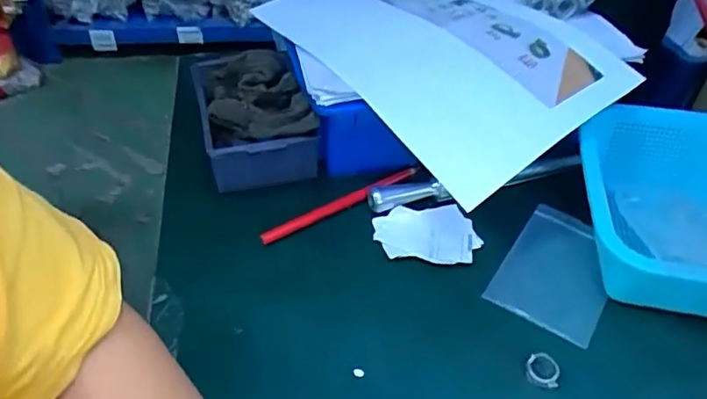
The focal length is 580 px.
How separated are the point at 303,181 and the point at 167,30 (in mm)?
2185

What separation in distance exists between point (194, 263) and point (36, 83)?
2503mm

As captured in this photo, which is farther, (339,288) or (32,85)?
(32,85)

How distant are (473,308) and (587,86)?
20.6 centimetres

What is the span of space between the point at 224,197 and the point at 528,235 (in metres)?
0.261

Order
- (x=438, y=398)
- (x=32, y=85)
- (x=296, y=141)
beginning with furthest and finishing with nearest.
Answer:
(x=32, y=85) > (x=296, y=141) > (x=438, y=398)

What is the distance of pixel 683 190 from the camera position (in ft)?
1.613

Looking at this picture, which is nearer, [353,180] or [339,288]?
[339,288]

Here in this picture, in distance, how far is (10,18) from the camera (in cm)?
244.1

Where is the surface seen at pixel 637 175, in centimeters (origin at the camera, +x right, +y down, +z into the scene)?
(23.8, -2.0, 48.4)

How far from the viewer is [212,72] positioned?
1.920 feet

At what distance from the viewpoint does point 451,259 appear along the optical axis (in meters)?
0.455

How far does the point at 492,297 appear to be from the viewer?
0.432 metres

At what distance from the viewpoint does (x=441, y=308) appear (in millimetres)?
425

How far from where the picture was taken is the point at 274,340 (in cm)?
41.1

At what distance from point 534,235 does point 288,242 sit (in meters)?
0.205

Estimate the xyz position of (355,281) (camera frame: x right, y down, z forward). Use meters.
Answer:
(0.002, 0.063, 0.444)

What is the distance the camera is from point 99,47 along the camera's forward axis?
8.447ft

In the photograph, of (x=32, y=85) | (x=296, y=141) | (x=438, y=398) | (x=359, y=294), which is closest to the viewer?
(x=438, y=398)

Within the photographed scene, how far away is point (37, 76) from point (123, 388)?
267.4 centimetres

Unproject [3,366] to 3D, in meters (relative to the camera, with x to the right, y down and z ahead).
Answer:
(-0.129, 0.062, 0.214)

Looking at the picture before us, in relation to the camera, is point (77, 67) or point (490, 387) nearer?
point (490, 387)

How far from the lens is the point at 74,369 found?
248 mm
